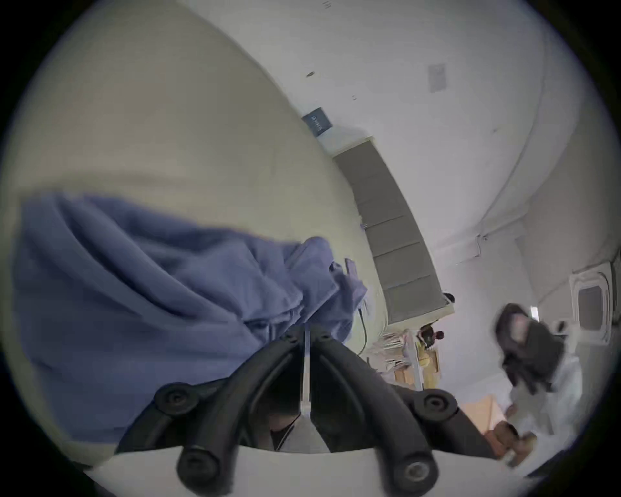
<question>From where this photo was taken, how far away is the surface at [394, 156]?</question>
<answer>It's about 52.5 inches away.</answer>
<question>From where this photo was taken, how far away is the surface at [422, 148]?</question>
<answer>It's about 49.3 inches away.</answer>
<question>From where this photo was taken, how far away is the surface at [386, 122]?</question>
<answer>It's about 40.3 inches away.</answer>
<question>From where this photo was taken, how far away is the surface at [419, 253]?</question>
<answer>It's about 30.1 inches away.</answer>
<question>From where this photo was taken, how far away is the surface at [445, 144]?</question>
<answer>It's about 47.1 inches away.</answer>
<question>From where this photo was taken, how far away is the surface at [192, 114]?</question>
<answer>It's about 6.4 inches away.</answer>
